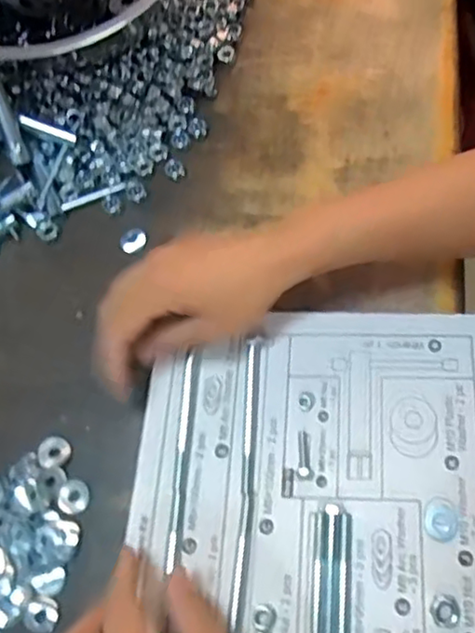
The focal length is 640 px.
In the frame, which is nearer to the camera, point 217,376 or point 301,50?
point 217,376

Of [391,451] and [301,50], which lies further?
[301,50]

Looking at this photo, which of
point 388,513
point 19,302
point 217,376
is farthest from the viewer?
point 19,302

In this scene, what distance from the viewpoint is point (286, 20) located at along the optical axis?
0.587 m

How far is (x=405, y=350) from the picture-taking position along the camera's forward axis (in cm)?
44.5

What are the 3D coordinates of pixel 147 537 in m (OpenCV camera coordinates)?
(-0.054, 0.139, 0.443)

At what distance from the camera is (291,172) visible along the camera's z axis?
0.519m

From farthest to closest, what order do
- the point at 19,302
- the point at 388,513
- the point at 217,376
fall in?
the point at 19,302 → the point at 217,376 → the point at 388,513

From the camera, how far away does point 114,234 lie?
52.4 centimetres

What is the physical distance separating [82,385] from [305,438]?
0.163 meters

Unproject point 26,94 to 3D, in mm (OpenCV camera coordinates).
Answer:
(-176, -191, 552)

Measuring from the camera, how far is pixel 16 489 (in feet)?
1.510

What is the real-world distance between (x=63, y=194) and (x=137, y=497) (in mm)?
248

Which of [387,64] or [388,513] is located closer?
[388,513]

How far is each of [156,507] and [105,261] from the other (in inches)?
7.49

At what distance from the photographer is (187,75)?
21.81 inches

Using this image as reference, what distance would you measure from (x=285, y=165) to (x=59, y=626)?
1.172 feet

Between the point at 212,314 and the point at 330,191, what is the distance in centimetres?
16.5

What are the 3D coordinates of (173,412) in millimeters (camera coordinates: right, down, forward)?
(-41, 64, 466)

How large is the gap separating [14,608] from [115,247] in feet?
0.820

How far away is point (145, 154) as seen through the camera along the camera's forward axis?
1.766 feet

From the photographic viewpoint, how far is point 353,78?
541mm

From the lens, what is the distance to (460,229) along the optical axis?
1.310 feet
